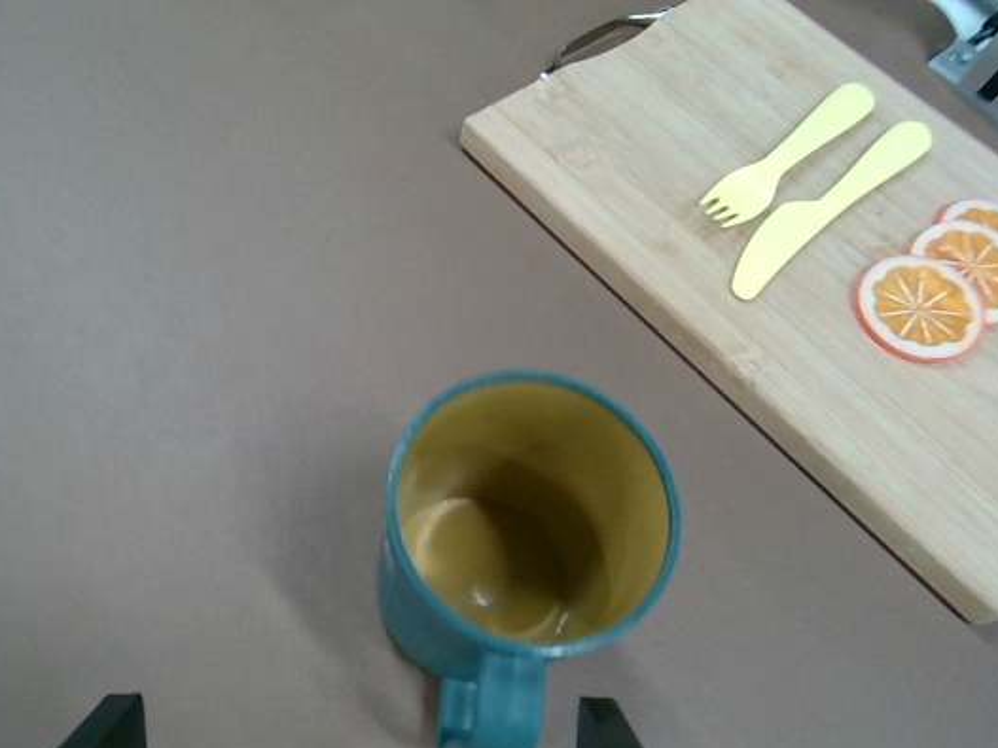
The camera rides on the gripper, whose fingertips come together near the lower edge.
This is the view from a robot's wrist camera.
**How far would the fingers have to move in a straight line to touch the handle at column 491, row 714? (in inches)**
~1.6 in

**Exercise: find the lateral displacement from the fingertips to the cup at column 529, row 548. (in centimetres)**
5.9 cm to the right

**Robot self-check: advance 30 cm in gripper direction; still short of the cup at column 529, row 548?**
no

